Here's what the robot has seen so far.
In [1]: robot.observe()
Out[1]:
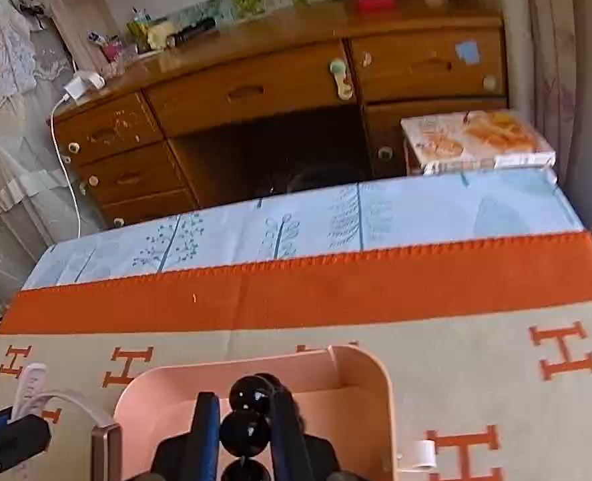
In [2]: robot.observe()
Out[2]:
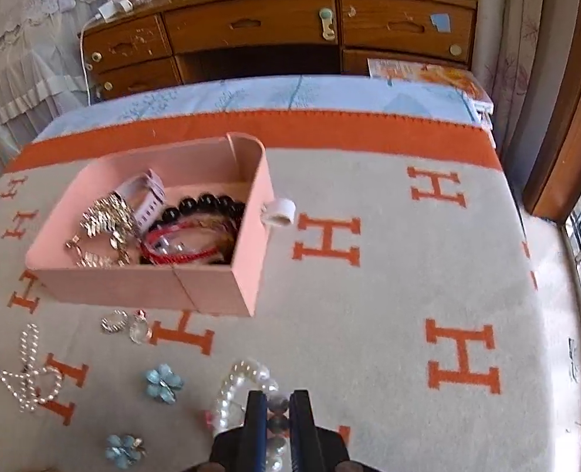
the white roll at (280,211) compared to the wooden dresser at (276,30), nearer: the white roll
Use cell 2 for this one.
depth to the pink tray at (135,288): 21.1 centimeters
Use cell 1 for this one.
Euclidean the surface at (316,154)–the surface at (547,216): 100.0 centimeters
